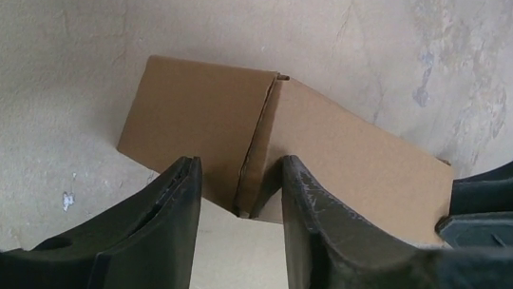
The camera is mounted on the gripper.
The gap from the gripper tips to the box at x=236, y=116 is around 0.019 m.
